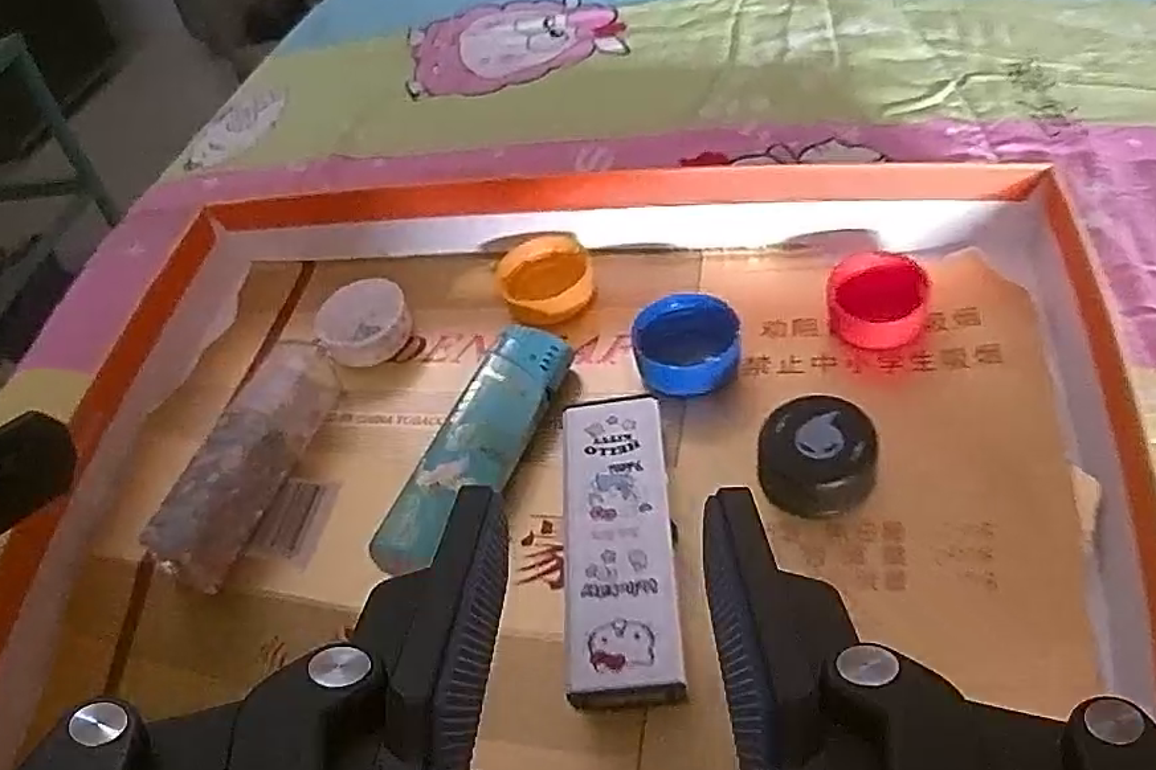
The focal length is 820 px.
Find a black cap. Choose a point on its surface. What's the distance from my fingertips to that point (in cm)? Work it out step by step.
Where the fingertips would meet: at (617, 524), depth ≈ 12.9 cm
Black cap: at (817, 438), depth ≈ 18.8 cm
Forward = object depth - fingertip depth = 18.8 - 12.9 = 5.9 cm
Right of the fingertips ≈ 4.8 cm
Down from the fingertips ≈ -0.3 cm
Distance = √(forward² + right² + down²) = √(5.9² + 4.8² + (-0.3)²) = 7.6 cm
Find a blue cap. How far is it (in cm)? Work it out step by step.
Location: (689, 344)
Edge pixels: (632, 346), (742, 346)
Apparent span = 742 - 632 = 110 px
Physical span ≈ 3.0 cm
Distance = focal length · physical span / apparent span = 820 · 3.0 / 110 = 22.4 cm
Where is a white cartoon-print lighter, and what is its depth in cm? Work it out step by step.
Location: (621, 552)
Edge pixels: (563, 556), (674, 548)
Apparent span = √((674 - 563)² + (556 - 548)²) = 111 px
Physical span ≈ 2.5 cm
Distance = focal length · physical span / apparent span = 820 · 2.5 / 111 = 18.5 cm
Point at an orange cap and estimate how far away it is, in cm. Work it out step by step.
Location: (544, 277)
Edge pixels: (494, 290), (593, 274)
Apparent span = √((593 - 494)² + (290 - 274)²) = 100 px
Physical span ≈ 3.2 cm
Distance = focal length · physical span / apparent span = 820 · 3.2 / 100 = 26.2 cm
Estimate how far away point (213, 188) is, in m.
0.358
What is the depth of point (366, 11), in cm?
49.1
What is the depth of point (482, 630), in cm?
9.4
